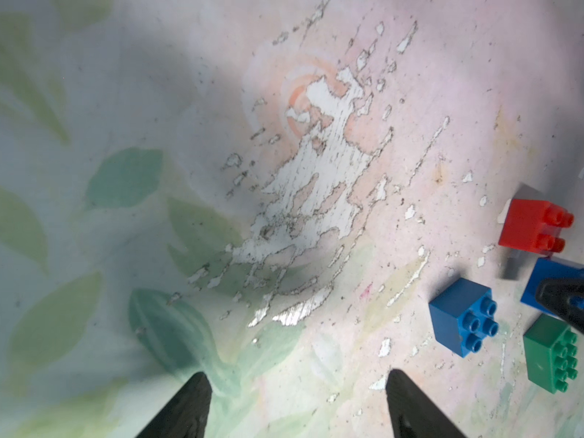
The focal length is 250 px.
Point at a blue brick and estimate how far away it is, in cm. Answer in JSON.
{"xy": [462, 311], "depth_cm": 14.3}
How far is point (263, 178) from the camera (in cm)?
9.9
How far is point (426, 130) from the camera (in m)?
0.13
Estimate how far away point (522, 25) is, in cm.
13.9
